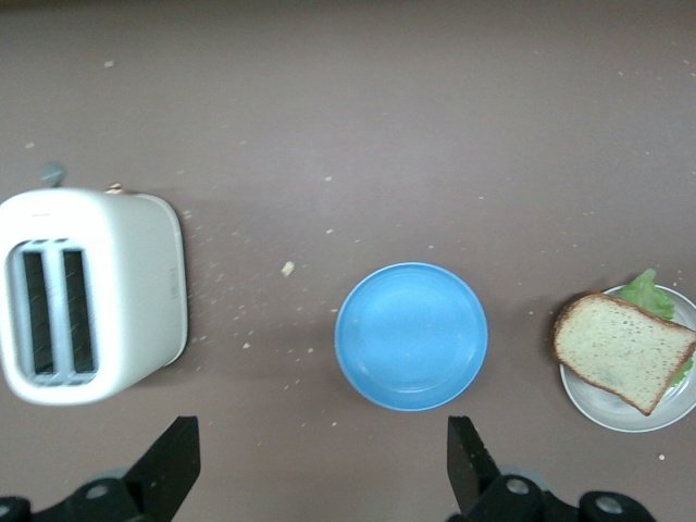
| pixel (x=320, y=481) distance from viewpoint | 59.6 centimetres |
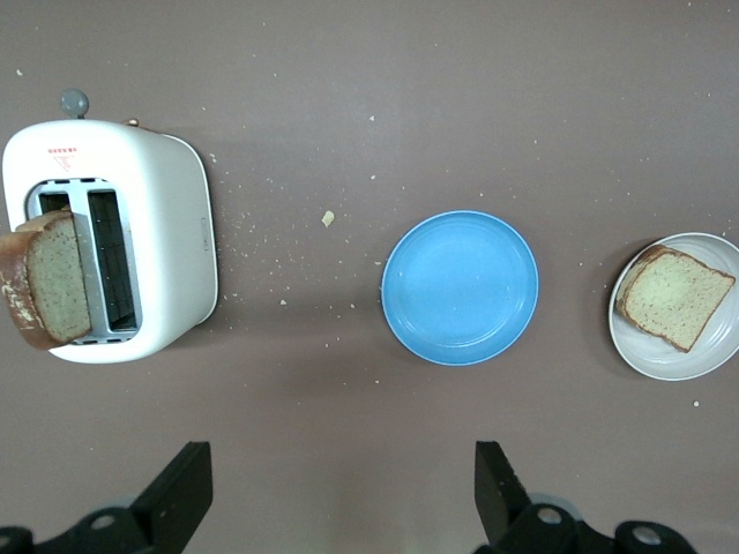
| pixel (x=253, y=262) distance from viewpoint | 56.8 centimetres |
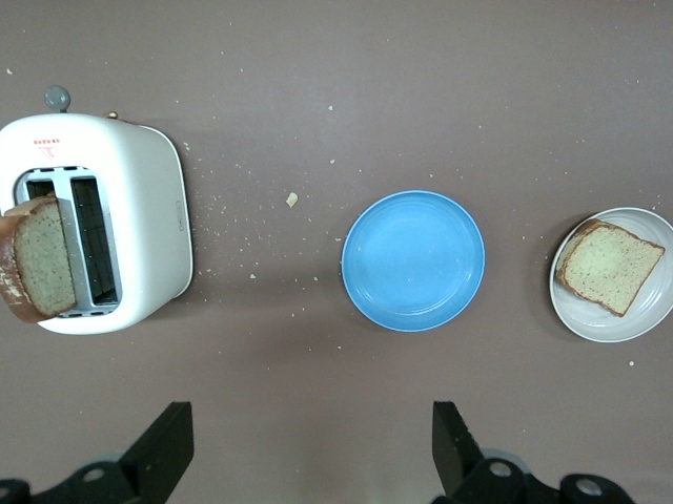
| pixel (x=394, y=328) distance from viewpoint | 58.3 centimetres |
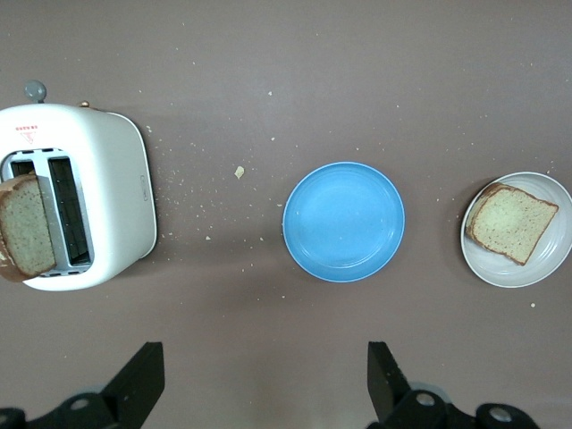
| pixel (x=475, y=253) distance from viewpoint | 59.3 centimetres |
